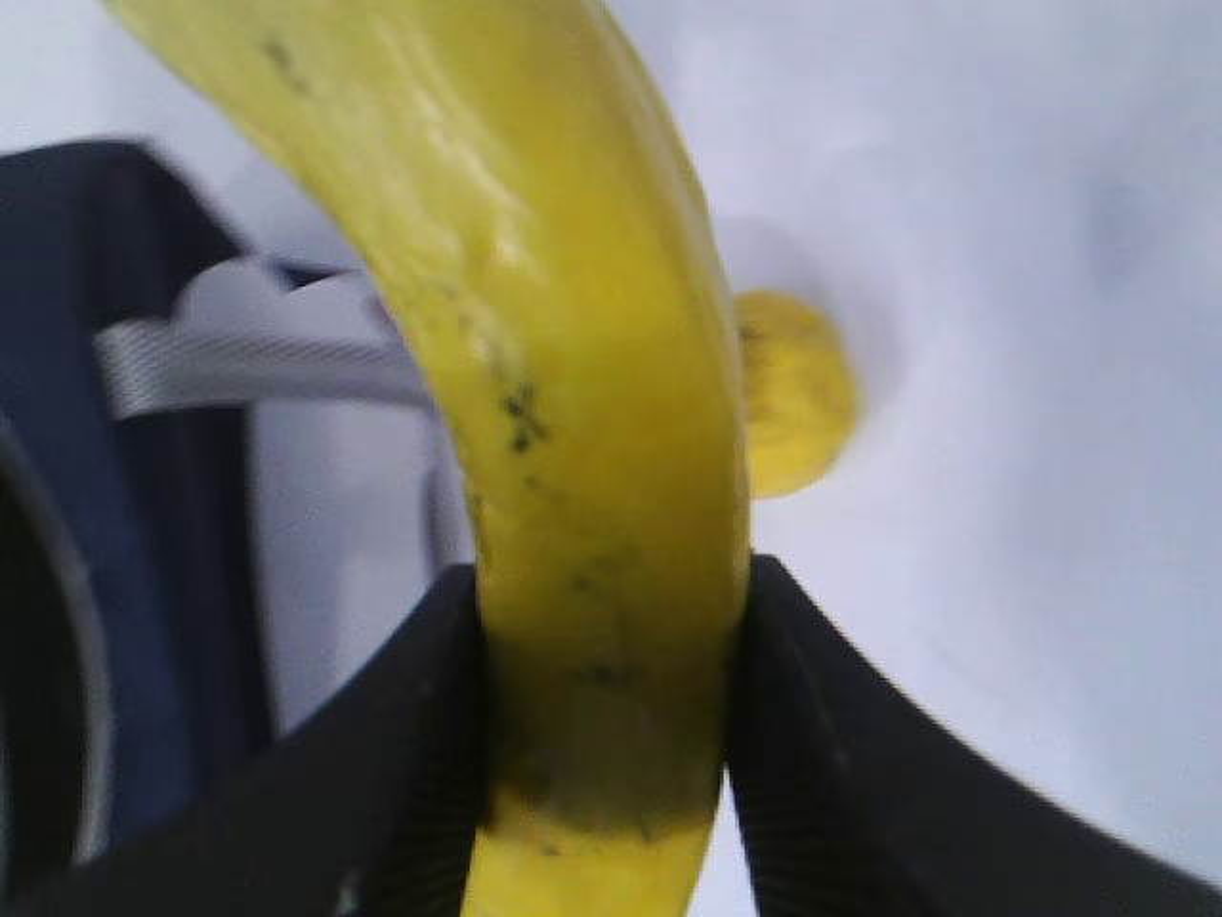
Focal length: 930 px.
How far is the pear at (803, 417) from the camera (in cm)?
30.0
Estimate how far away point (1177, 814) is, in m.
0.295
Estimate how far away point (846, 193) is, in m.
0.334
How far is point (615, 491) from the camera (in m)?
0.086
